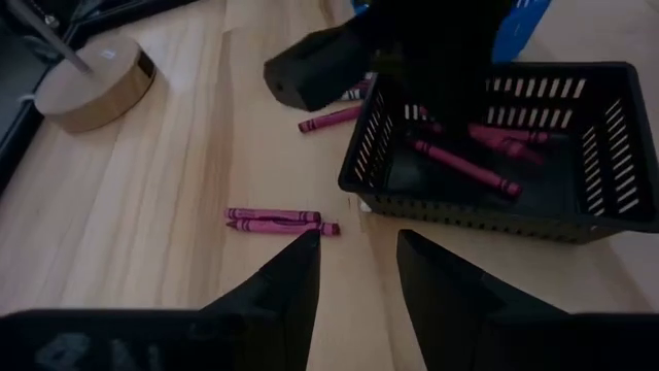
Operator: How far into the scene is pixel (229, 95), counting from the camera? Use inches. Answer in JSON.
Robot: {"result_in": 14.3}
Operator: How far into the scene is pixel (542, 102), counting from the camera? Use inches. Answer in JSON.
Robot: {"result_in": 9.0}
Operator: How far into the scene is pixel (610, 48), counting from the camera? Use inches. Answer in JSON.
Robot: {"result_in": 10.8}
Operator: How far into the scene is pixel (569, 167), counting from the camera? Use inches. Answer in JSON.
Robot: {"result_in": 8.9}
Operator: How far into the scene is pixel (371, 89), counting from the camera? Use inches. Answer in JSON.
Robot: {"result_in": 9.4}
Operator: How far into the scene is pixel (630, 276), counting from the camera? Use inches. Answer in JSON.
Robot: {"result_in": 7.2}
